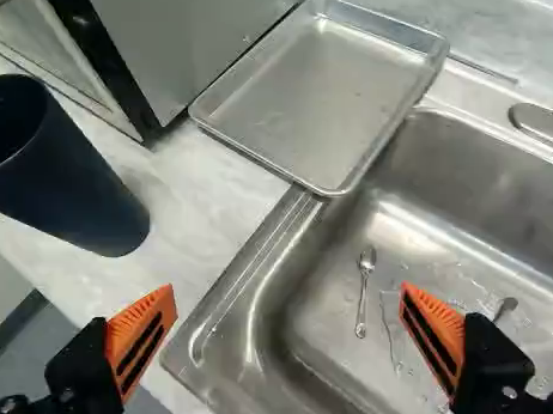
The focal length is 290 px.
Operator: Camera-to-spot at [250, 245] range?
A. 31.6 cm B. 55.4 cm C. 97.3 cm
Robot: A
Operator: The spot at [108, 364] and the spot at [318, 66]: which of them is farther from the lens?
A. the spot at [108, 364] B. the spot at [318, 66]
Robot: B
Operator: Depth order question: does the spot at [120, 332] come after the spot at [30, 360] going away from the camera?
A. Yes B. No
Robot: B
